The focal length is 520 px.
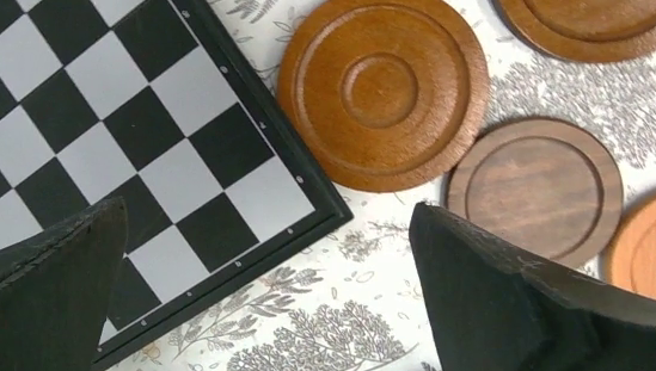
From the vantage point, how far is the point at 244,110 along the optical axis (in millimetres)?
268

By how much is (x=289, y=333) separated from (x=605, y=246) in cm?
18.3

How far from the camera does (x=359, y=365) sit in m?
0.32

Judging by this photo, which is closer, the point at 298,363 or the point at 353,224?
the point at 353,224

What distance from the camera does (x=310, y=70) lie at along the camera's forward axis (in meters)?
0.27

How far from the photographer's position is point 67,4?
0.857 ft

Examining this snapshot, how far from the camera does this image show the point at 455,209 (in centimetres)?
29.0

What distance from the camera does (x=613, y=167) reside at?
279 millimetres

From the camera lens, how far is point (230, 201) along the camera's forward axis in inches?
11.02

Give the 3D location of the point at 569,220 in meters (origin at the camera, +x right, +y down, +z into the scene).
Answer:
(0.127, 0.018, 0.289)

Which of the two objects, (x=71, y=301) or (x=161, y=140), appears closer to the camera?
(x=71, y=301)

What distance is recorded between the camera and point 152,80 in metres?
0.27

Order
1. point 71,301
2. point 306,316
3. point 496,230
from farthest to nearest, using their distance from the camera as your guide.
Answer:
1. point 306,316
2. point 496,230
3. point 71,301

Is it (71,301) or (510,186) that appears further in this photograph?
(510,186)

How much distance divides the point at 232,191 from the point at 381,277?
0.10 metres

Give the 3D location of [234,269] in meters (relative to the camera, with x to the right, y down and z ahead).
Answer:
(-0.053, 0.047, 0.289)

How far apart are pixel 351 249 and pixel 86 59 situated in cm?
18.5

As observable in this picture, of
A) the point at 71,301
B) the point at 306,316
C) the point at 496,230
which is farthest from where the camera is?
the point at 306,316

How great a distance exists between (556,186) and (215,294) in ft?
0.64

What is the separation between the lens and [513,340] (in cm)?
9.5

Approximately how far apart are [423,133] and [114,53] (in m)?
0.17

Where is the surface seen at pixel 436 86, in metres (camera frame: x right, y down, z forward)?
(0.056, -0.052, 0.273)
